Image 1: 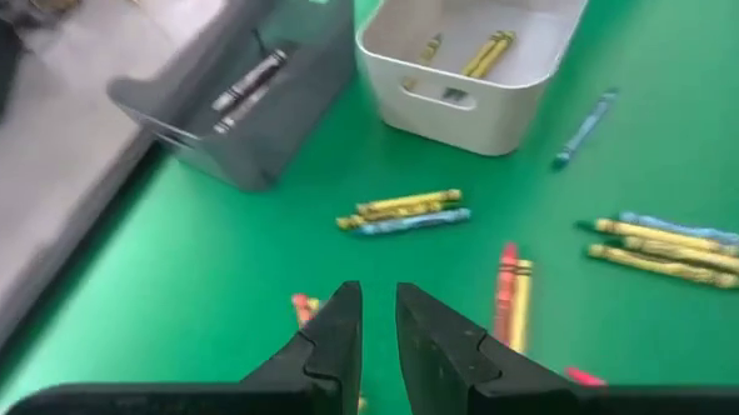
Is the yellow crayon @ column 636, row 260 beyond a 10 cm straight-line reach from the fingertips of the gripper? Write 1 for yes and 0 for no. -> 1
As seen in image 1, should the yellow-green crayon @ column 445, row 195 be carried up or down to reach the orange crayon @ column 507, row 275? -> Down.
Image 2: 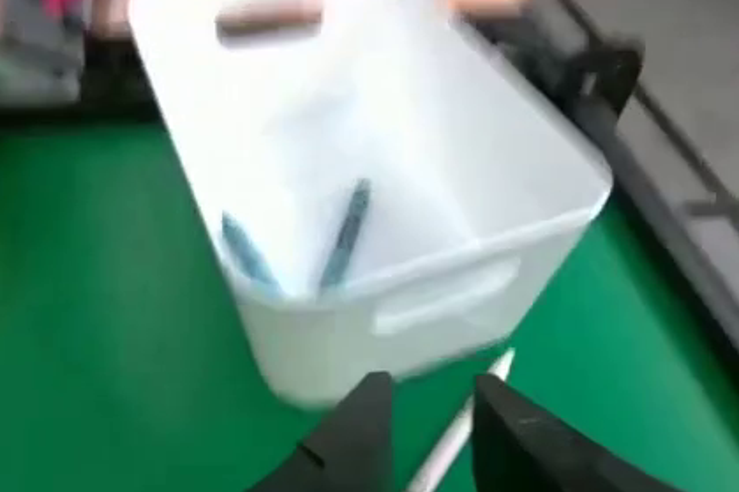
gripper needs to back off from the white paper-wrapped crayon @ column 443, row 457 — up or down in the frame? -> Up.
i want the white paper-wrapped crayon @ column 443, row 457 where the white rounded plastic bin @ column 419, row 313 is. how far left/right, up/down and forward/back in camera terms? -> Left: 1.1 cm, then up: 5.6 cm, then back: 2.3 cm.
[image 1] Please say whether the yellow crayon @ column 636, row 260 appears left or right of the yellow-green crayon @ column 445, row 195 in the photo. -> Right.
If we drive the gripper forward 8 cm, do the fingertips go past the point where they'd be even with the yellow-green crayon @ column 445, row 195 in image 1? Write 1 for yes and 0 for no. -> 0
